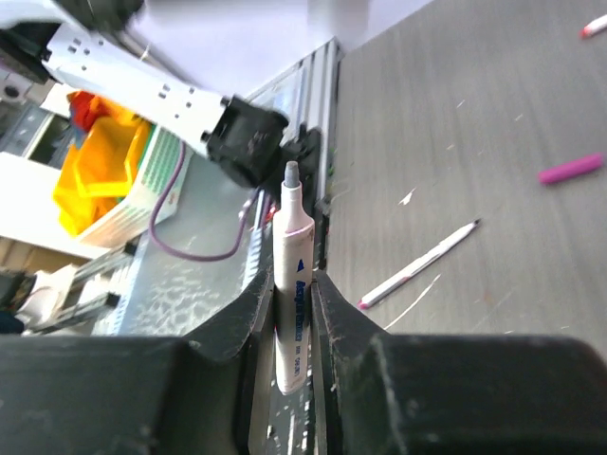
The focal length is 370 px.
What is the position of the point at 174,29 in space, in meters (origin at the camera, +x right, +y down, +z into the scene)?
(-0.225, -0.365, 0.667)

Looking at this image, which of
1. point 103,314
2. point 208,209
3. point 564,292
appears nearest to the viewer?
point 564,292

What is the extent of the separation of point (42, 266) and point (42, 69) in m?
3.283

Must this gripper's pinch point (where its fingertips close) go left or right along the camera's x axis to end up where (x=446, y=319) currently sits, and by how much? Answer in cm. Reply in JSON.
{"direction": "right", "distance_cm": 12.6}

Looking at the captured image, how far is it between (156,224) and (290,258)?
29.06 inches

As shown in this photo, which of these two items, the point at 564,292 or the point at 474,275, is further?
the point at 474,275

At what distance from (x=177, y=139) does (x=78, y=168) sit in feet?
0.658

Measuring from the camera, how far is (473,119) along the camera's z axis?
0.381 metres

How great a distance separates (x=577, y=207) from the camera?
282 millimetres

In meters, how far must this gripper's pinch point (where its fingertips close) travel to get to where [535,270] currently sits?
0.226

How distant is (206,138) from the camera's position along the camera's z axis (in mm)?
414

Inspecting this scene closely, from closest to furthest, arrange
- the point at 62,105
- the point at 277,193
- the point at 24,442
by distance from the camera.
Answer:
the point at 24,442 → the point at 277,193 → the point at 62,105

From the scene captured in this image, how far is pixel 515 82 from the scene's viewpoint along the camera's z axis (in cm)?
36.7

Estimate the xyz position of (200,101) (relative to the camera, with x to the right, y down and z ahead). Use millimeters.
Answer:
(-108, -144, 410)

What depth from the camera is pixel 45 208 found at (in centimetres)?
312.4

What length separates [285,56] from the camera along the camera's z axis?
694 mm

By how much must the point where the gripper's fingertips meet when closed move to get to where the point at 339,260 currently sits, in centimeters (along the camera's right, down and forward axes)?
(4.8, 1.4, 26.8)

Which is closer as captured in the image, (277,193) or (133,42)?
(277,193)

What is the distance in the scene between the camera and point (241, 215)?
570mm

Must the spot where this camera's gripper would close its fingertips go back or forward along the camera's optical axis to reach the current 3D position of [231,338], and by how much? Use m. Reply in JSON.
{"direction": "back", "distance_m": 0.072}

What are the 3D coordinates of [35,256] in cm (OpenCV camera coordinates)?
(-217.7, 20.4, 305.3)

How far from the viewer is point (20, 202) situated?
3.020 m

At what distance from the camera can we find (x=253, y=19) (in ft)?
2.092

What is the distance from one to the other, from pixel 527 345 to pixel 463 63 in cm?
47.3

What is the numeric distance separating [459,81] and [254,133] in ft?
0.782

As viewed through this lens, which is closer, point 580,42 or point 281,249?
point 281,249

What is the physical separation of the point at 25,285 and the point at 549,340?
3.601 ft
